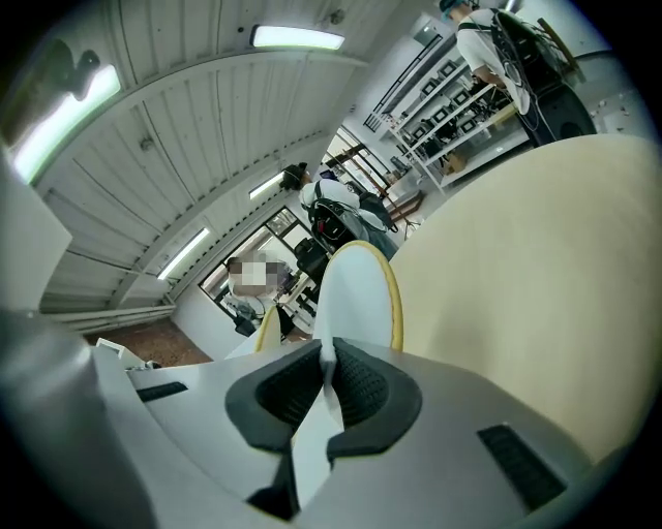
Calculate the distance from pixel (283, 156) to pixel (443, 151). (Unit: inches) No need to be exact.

Approximately 122in

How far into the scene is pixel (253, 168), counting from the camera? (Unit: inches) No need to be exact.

Approximately 105in

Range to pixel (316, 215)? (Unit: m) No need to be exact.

Approximately 1.12m

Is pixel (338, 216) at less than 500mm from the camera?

No

